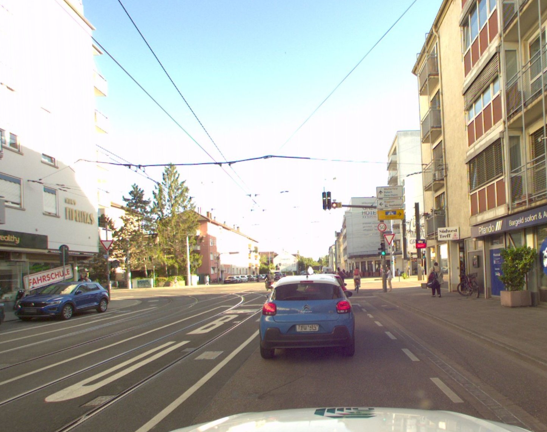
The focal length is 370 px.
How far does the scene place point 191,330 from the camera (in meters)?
10.2

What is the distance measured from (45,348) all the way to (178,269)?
62449mm

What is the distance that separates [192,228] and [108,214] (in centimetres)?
1741

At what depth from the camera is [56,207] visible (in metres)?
23.4

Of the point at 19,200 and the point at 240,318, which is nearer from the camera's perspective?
the point at 240,318

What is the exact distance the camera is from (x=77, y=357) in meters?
7.62

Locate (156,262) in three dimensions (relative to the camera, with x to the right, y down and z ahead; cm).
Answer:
(-2106, 910, 7326)

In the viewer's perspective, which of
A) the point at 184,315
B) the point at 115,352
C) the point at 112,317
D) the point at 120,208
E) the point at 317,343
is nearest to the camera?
the point at 317,343

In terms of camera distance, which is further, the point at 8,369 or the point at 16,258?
the point at 16,258

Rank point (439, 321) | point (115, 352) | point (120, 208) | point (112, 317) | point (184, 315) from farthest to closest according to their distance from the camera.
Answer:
1. point (120, 208)
2. point (112, 317)
3. point (184, 315)
4. point (439, 321)
5. point (115, 352)

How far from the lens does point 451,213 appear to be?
56.7ft

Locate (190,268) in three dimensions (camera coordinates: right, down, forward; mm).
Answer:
(-13415, 8955, 64946)

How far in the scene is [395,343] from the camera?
23.2ft

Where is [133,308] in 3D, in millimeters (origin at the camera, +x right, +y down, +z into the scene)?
(-7218, 4933, 20648)

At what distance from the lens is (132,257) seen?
62074 millimetres

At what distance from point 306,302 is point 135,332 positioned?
6361 millimetres

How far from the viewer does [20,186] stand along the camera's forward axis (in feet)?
69.6

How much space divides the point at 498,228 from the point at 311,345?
9175 mm

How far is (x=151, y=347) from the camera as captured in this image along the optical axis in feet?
26.8

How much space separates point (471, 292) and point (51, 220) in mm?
22449

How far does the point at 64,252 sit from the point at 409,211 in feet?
171

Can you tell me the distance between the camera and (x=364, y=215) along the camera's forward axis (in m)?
72.7
